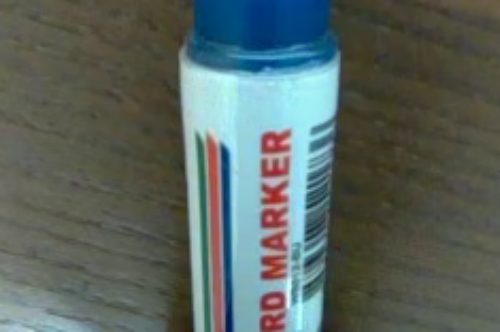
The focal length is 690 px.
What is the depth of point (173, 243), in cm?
8.9
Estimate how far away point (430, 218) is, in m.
0.09
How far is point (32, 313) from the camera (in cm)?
9.4
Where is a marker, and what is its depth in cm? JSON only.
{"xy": [260, 52], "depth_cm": 6.4}
